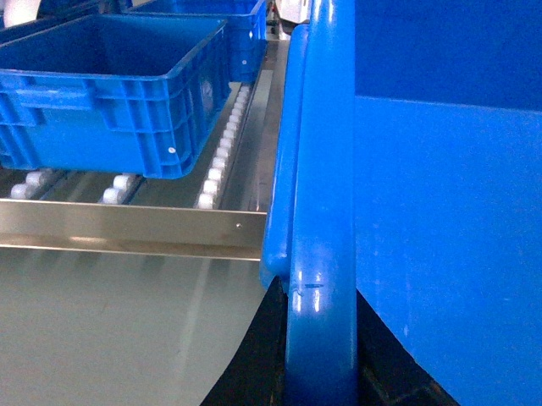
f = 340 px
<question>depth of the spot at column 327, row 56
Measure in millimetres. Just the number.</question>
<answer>102</answer>
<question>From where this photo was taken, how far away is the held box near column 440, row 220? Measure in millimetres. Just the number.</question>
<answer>256</answer>
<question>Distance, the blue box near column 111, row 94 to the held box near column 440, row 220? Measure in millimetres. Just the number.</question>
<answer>446</answer>
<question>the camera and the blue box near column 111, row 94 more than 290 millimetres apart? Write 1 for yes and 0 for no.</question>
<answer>1</answer>
